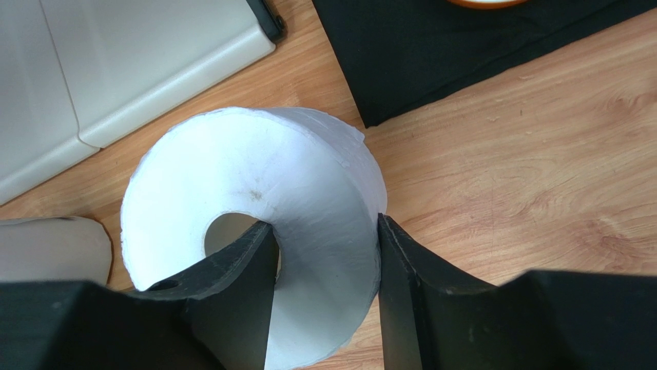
Input: How far is point column 186, row 40 from me, looking through this camera?
Output: 299 millimetres.
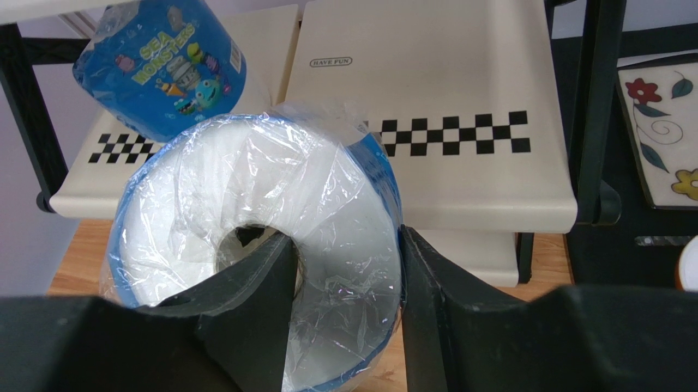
Input: How far is point column 233, row 245 from me, looking through this camera?
Output: 135 millimetres.
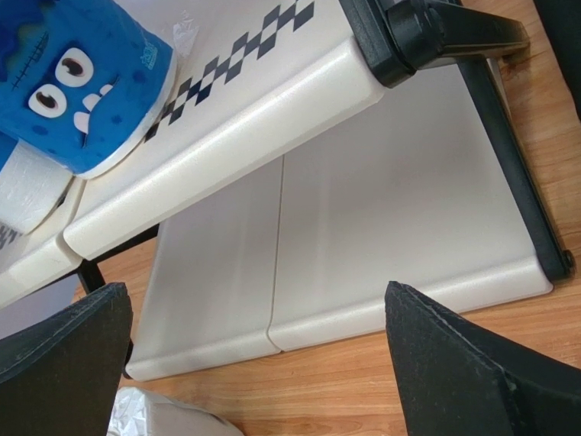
Input: How far is point column 457, row 259 from me, looking through this camera?
Output: 354 millimetres.
